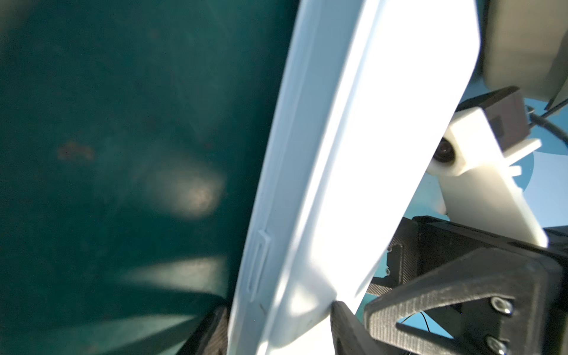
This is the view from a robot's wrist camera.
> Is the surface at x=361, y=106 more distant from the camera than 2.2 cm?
yes
